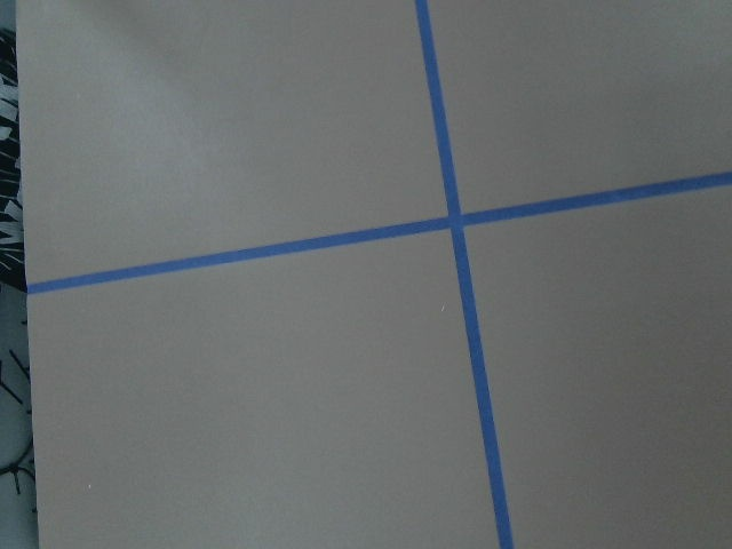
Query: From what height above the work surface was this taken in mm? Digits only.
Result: 416
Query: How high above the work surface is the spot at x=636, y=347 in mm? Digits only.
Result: 0
